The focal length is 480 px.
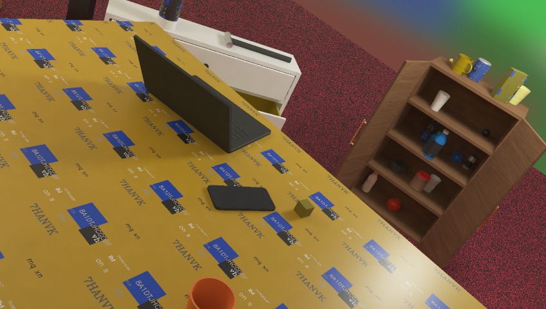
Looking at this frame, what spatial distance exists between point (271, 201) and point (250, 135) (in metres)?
0.261

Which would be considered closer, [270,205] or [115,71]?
[270,205]

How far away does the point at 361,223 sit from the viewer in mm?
1218

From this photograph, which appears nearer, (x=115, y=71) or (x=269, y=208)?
(x=269, y=208)

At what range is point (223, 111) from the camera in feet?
3.560

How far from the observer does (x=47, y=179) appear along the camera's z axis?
90.9 cm

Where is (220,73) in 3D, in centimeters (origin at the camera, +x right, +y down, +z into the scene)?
(-21.8, -33.5, 197.2)

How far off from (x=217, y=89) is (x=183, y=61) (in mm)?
163

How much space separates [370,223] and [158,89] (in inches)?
25.91

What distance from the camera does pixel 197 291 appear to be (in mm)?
769

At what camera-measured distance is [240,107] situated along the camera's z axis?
142.0 centimetres

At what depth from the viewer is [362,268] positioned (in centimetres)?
107.5

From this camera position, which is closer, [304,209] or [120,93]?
[304,209]

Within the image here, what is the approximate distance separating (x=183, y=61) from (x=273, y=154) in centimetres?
47.7

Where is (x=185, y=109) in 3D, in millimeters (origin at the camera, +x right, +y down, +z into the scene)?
(-226, -115, 1224)

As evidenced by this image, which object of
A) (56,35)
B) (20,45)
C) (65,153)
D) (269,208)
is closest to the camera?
(65,153)

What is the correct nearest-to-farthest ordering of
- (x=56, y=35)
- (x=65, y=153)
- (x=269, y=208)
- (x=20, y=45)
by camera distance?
(x=65, y=153)
(x=269, y=208)
(x=20, y=45)
(x=56, y=35)

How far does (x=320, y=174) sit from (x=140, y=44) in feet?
1.922

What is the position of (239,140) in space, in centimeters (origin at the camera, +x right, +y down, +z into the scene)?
(-9.1, -3.9, 127.4)

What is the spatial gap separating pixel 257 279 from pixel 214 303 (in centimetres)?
14.9

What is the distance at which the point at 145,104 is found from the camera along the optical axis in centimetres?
125.1

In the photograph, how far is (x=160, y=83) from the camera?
1.220 meters

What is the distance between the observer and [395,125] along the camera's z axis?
275.9 centimetres
